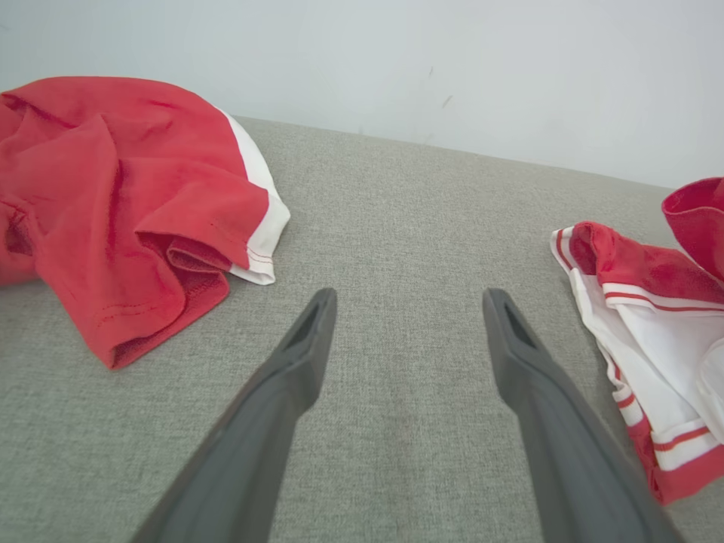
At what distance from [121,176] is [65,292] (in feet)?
0.240

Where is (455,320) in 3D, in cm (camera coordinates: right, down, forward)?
(5.3, 2.7, 20.6)

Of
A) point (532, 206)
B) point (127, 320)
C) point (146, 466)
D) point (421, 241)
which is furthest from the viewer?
point (532, 206)

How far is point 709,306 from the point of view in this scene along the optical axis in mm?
202

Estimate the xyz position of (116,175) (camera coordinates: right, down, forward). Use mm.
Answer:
(-132, -52, 209)

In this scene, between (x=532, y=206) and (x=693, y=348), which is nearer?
(x=693, y=348)

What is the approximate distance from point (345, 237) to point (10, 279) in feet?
0.539

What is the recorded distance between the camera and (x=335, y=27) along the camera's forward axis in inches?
17.87

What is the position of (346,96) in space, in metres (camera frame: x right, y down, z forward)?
(-0.022, -0.246, 0.514)

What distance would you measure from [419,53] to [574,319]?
41.4 centimetres

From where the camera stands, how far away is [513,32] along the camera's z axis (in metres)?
0.452

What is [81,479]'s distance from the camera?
14.3cm

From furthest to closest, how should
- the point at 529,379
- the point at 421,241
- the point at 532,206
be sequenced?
the point at 532,206 > the point at 421,241 > the point at 529,379

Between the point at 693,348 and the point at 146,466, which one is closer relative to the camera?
the point at 146,466

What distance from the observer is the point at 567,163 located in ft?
1.913

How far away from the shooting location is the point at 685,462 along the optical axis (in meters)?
0.153

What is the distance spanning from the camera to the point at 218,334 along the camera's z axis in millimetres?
184

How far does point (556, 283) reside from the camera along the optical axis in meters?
0.238

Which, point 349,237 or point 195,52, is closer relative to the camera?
point 349,237

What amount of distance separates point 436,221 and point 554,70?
1.293 ft

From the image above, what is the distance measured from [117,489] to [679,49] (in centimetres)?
74.2

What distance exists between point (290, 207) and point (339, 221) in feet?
0.113

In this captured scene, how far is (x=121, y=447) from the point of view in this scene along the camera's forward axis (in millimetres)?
150
